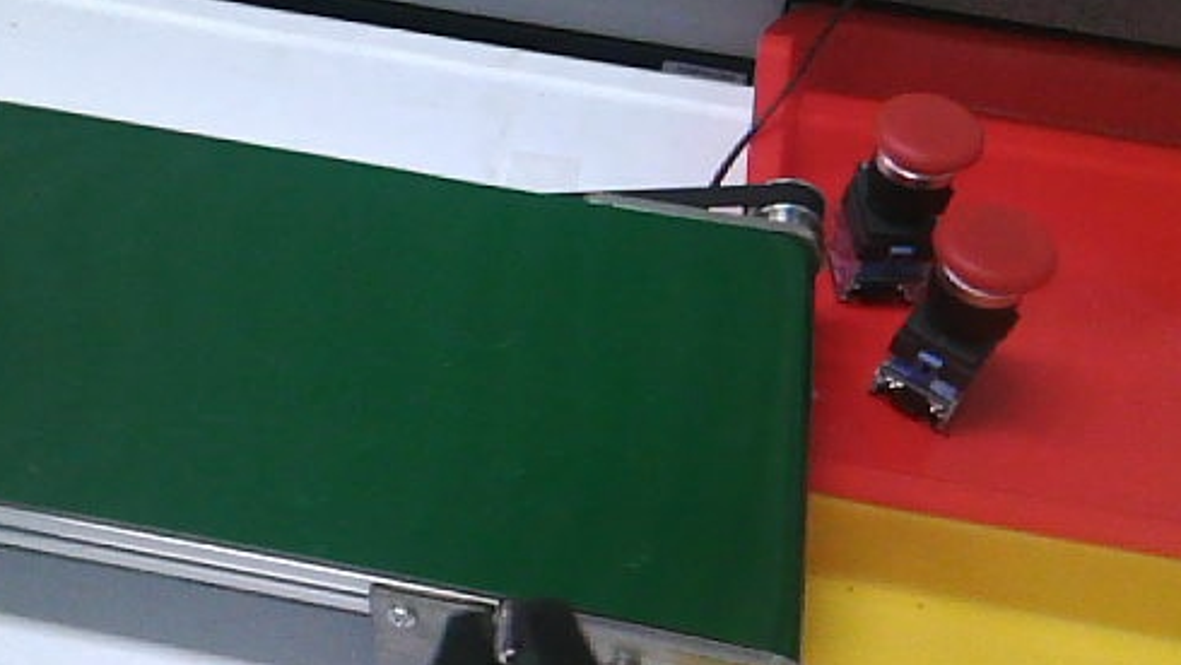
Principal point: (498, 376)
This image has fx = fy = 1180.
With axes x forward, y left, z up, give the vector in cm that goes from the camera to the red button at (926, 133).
(40.9, -14.7, 8.3)
